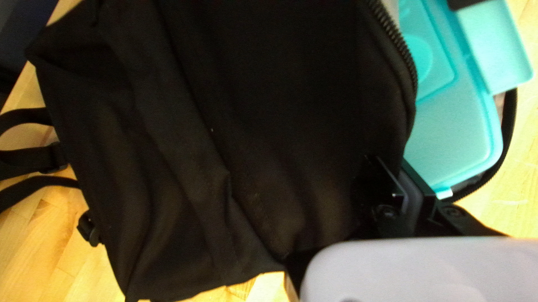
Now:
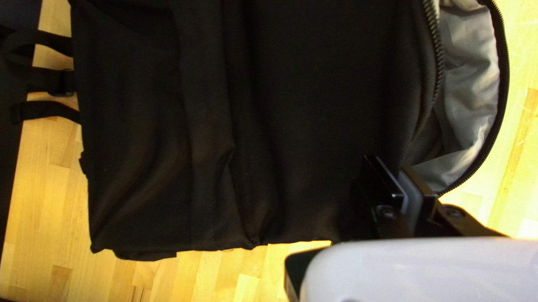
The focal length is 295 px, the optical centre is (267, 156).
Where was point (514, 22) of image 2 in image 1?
[489, 198]
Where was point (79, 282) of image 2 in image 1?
out of view
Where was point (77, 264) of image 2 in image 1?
out of view
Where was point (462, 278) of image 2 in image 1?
on the gripper
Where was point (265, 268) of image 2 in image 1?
out of view
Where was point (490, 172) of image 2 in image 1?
out of view
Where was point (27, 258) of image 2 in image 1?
out of view
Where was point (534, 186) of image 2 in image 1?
out of view
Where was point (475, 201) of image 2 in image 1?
out of view
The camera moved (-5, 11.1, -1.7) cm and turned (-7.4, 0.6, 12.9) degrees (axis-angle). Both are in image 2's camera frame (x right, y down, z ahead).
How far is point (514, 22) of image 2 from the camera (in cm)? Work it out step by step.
Same point in image 1: (489, 198)
Lens distortion: small
Without the rotation = (489, 198) rotated by (7.4, -0.6, -12.9) degrees = (484, 110)
Shift in y = 110 − 22 = 88 px
Pixels from centre = 110 − 156 = -46 px
Depth = (focal length × move down − pixels from centre × move ahead) / shift = (295 × 11.1 − (-46) × (-1.7)) / 88 = (3274.5 − 78.2) / 88 = 3196.3 / 88 = 36.3 cm
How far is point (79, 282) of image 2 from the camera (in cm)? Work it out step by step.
Same point in image 1: out of view, so can't triangulate
Depth by eye ≈ 41.3 cm
